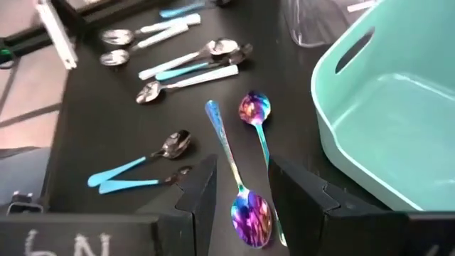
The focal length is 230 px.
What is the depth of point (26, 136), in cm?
42.8
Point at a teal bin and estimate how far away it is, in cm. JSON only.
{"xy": [384, 99], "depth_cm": 28.2}
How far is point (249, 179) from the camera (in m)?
0.284
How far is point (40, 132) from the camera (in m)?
0.422
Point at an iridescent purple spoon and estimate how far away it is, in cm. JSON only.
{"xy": [250, 209], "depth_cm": 24.0}
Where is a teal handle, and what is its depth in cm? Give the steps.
Position in the image: (98, 178)
Edges: (87, 183), (145, 160)
Apparent size = sqrt((145 - 87)**2 + (183 - 160)**2) = 62 px
Physical size ~ 9.7 cm
Depth = focal length * physical size / apparent size = 230 * 9.7 / 62 = 36.0 cm
